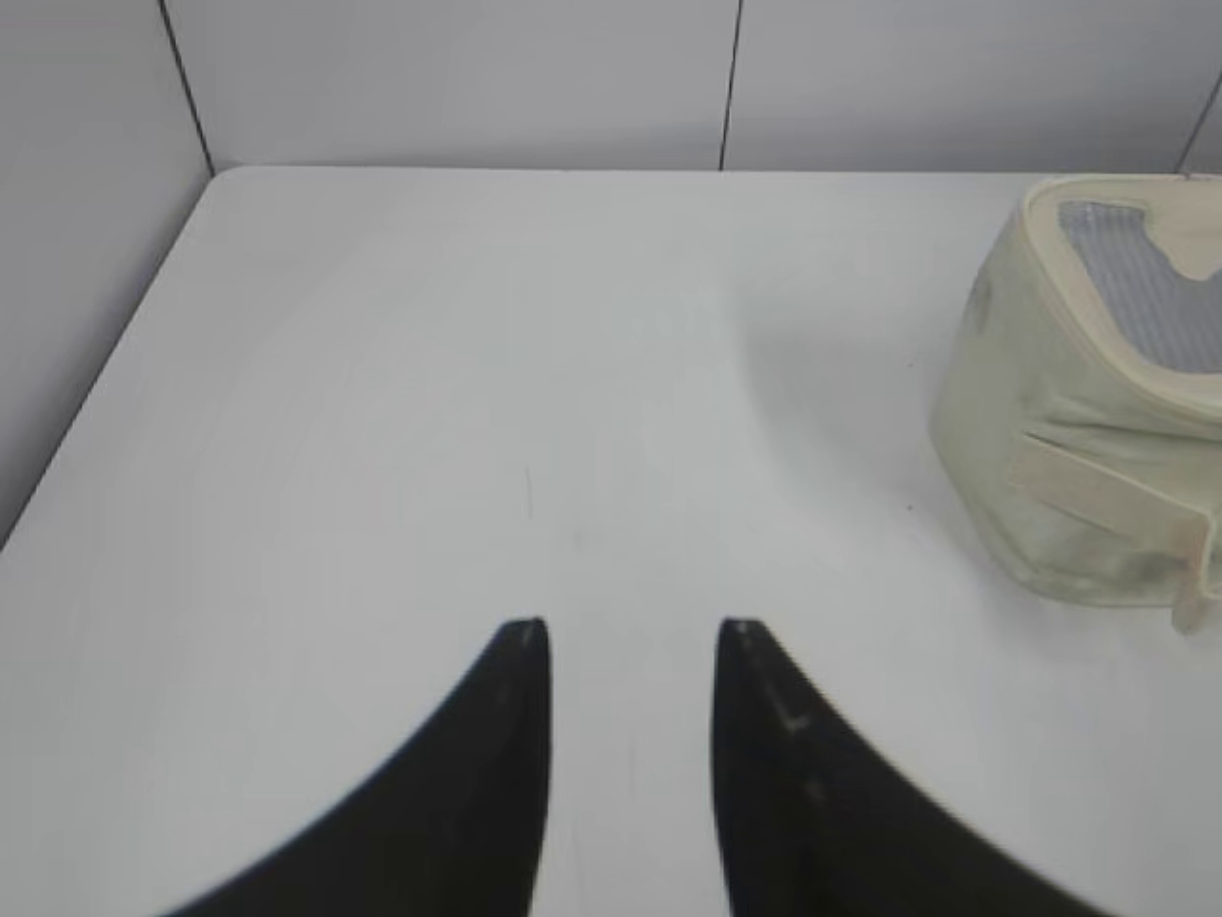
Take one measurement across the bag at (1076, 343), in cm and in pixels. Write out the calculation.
True size ≈ 19.5 cm
Endpoints: (1076, 176), (1076, 602)
Size in pixels = 602 - 176 = 426 px
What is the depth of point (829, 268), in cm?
63.1
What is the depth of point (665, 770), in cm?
37.6
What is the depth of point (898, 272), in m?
0.629
